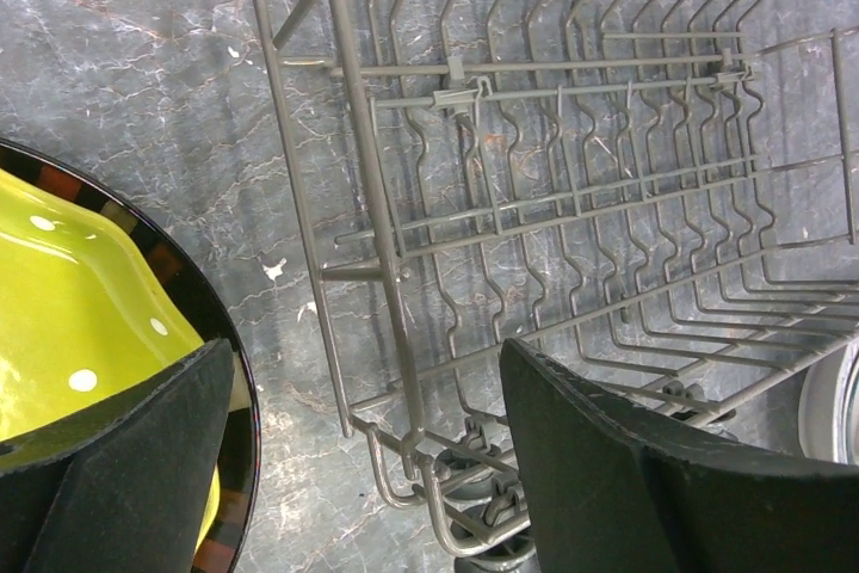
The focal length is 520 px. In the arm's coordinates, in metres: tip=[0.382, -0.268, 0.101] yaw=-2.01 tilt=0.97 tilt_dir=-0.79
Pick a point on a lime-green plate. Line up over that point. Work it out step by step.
Lime-green plate: at (22, 319)
Where the gripper would land: (281, 331)
Error right in the image ≈ -0.093 m
Error up in the image ≈ 0.009 m
Image right, in the arm's axes = (cos(yaw), sin(yaw)) = (cos(-2.01), sin(-2.01)) = (-0.425, -0.905)
Image up, in the arm's axes = (-sin(yaw), cos(yaw)) = (0.905, -0.425)
Move = error right · image right + error up · image up = -0.093 · (-0.425, -0.905) + 0.009 · (0.905, -0.425) = (0.048, 0.080) m
Target = tip + move = (0.382, -0.268) + (0.048, 0.080) = (0.430, -0.188) m
Length of the move = √(0.048² + 0.080²) = 0.093 m
Already lined up (within 0.02 m)? 0.093 ≥ 0.02, so no
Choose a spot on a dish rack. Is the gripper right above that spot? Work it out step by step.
Dish rack: at (594, 161)
Where the gripper would land: (281, 331)
Error right in the image ≈ 0.192 m
Error up in the image ≈ 0.093 m
Image right, in the arm's axes = (cos(yaw), sin(yaw)) = (cos(-2.01), sin(-2.01)) = (-0.425, -0.905)
Image up, in the arm's axes = (-sin(yaw), cos(yaw)) = (0.905, -0.425)
Move = error right · image right + error up · image up = 0.192 · (-0.425, -0.905) + 0.093 · (0.905, -0.425) = (0.003, -0.213) m
Target = tip + move = (0.382, -0.268) + (0.003, -0.213) = (0.385, -0.481) m
Length of the move = √(0.003² + (-0.213)²) = 0.213 m
Lined up (within 0.02 m)? 0.213 ≥ 0.02, so no
